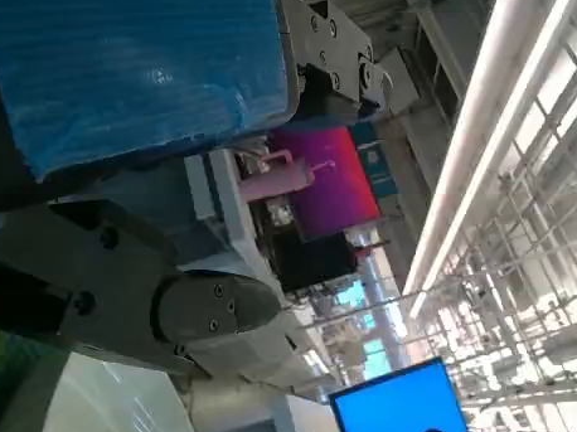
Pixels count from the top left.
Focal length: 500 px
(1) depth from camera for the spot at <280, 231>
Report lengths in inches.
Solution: Depth: 77.4 in.
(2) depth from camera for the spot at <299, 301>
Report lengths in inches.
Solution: Depth: 80.0 in.
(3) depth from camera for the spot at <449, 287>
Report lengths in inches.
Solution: Depth: 209.5 in.
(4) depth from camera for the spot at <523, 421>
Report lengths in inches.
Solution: Depth: 207.2 in.
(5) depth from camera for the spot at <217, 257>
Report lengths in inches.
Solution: Depth: 64.2 in.
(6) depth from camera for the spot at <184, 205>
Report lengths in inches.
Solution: Depth: 65.7 in.
